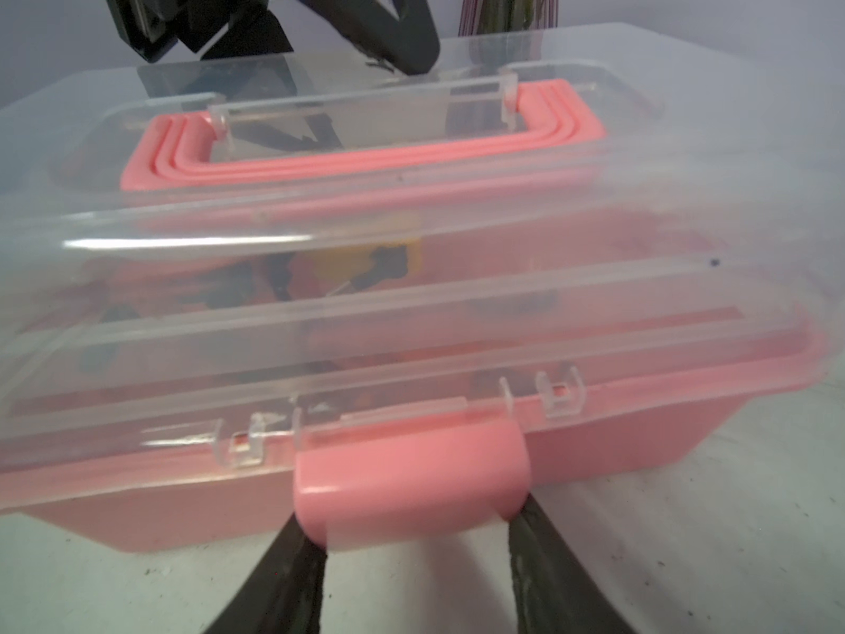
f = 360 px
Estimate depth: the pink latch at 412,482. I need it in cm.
7.4

